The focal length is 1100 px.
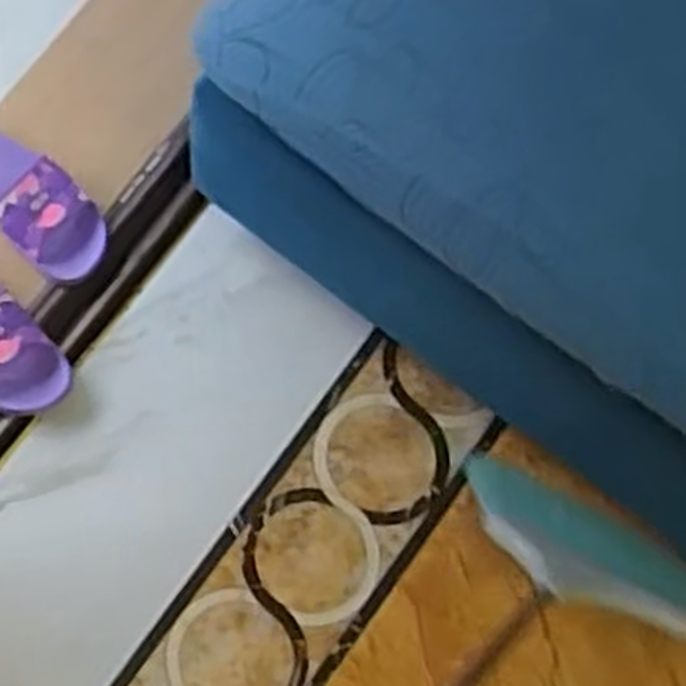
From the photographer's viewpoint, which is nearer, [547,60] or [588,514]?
[547,60]

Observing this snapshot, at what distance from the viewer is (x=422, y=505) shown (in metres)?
1.203

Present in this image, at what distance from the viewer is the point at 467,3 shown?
94.1 cm

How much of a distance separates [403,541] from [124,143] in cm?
56.3

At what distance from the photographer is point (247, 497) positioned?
46.06 inches

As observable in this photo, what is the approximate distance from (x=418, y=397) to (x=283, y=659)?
32.8 cm

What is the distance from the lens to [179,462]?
3.859ft

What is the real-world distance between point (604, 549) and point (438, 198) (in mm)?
478

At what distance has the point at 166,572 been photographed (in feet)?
3.720

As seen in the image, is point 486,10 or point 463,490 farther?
point 463,490

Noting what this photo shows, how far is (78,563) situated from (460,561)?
1.340 ft

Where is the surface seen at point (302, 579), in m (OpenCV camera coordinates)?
(-0.042, 0.253, 1.162)

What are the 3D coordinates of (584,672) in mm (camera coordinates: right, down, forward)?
(257, 352, 1178)

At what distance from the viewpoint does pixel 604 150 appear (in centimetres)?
95.3

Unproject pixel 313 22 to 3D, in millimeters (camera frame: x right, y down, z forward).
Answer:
(-26, -252, 918)

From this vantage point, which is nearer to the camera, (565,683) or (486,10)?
(486,10)

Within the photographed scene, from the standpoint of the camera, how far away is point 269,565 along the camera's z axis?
3.805ft

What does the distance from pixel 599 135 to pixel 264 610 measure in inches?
22.13

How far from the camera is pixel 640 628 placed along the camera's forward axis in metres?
1.197

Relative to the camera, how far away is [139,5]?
1377mm

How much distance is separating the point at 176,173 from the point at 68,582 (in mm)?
485
